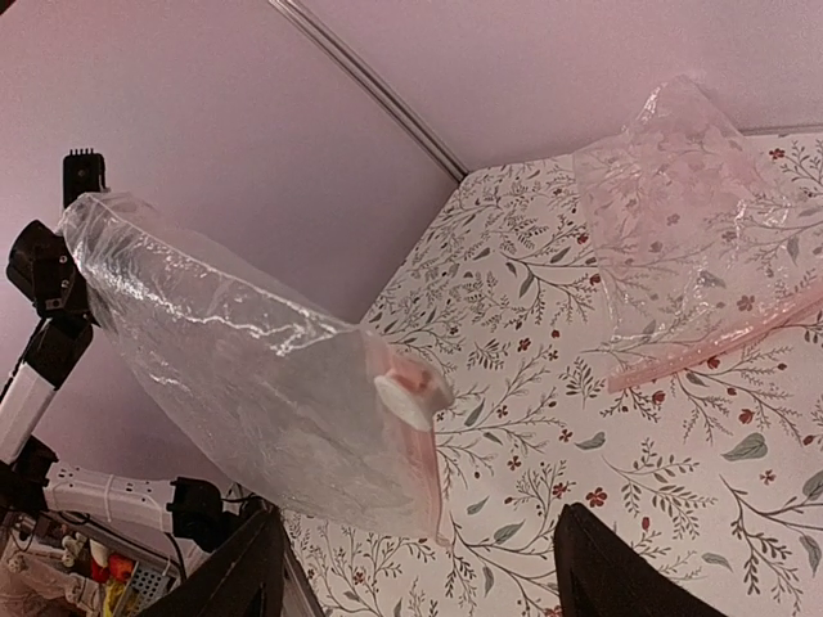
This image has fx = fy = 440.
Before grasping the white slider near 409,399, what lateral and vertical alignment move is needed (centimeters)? left: 0.2, up: 0.3
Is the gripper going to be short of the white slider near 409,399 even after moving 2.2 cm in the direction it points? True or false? true
